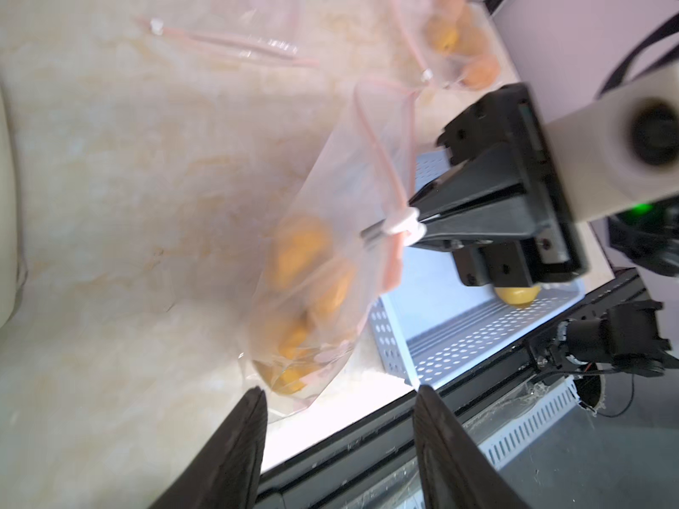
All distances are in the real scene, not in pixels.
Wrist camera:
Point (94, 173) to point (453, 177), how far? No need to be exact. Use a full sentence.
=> Point (453, 177) lies at a distance from point (94, 173) of about 38 cm.
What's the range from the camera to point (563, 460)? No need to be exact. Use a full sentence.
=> Point (563, 460) has a depth from the camera of 44 cm.
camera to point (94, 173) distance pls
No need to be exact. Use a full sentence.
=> Seen from the camera, point (94, 173) lies at a depth of 31 cm.
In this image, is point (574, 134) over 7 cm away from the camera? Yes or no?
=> yes
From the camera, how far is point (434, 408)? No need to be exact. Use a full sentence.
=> Point (434, 408) has a depth from the camera of 8 cm.
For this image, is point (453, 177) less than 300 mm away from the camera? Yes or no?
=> yes
